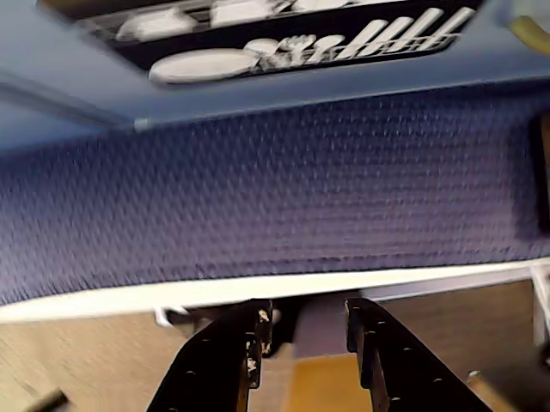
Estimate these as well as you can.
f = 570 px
| lens-to-point (504,247) distance | 315 millimeters |
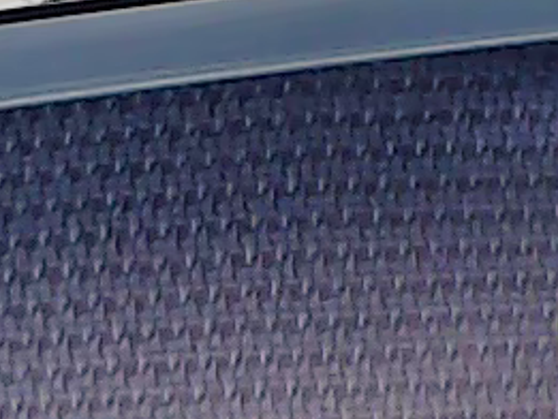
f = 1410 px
| lens-to-point (167,266) distance | 317 millimeters |
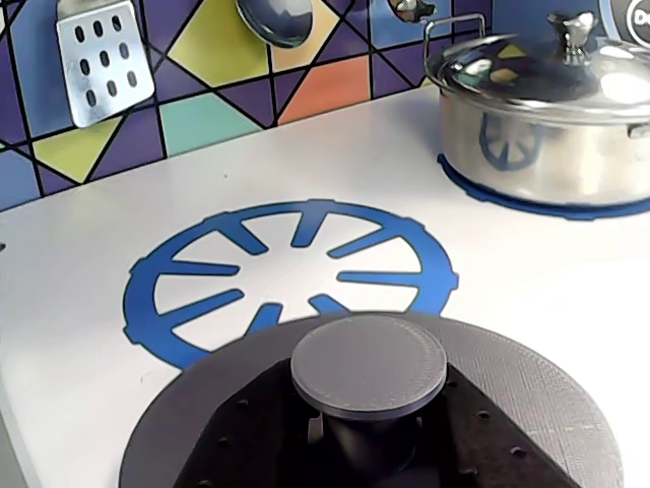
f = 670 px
| lens-to-point (439,57) distance | 256 millimeters |
